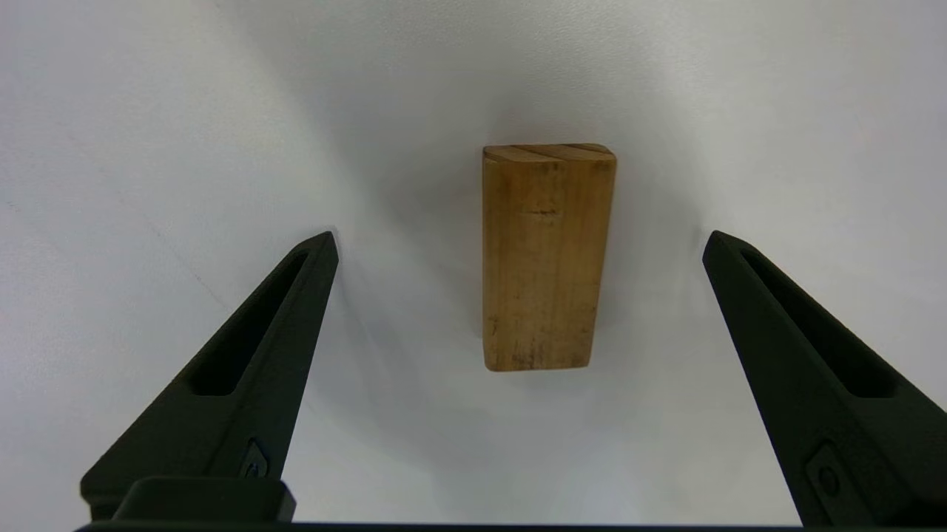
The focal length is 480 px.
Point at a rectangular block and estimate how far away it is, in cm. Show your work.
Position in the image: (544, 259)
Edge pixels: (482, 257), (604, 257)
Size in pixels = 604 − 482 = 122 px
Physical size ≈ 3.4 cm
Depth = focal length × physical size / size in pixels = 480 × 3.4 / 122 = 13.4 cm
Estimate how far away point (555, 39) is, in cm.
13.6
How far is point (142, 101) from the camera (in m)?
0.133
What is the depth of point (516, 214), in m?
0.126
